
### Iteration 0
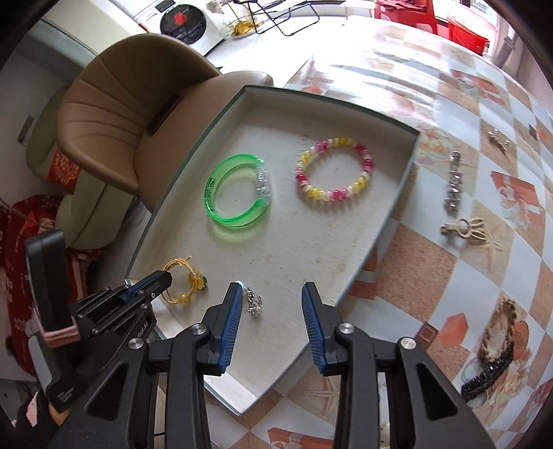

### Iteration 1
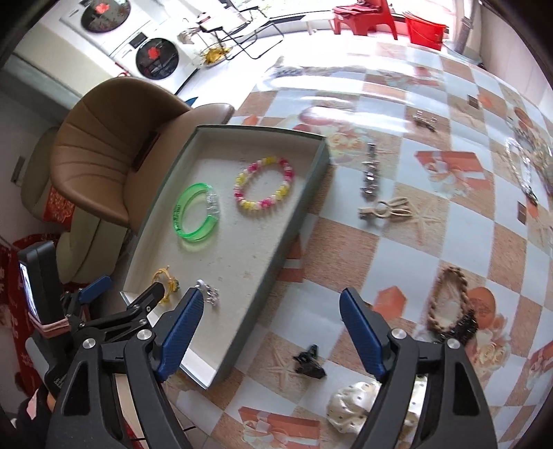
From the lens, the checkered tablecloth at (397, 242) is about 175 millimetres away.
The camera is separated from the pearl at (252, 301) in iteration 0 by 184 millimetres.
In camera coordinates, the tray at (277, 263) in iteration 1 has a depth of 196 millimetres.
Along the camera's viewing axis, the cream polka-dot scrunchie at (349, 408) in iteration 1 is 129 millimetres out.
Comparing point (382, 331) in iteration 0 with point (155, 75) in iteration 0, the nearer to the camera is point (382, 331) in iteration 0.
